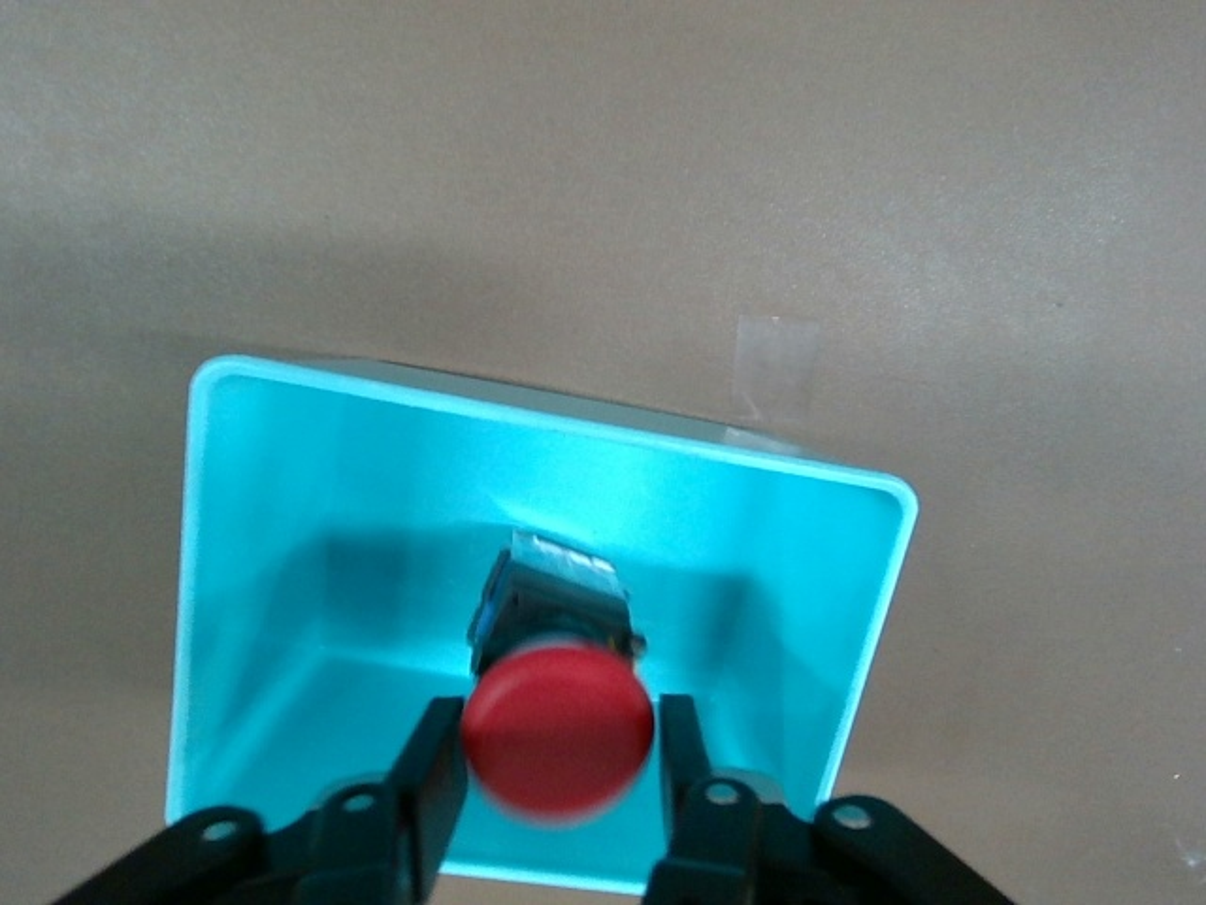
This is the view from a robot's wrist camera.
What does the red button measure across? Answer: 3.6 cm
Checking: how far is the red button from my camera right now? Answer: 13.7 cm
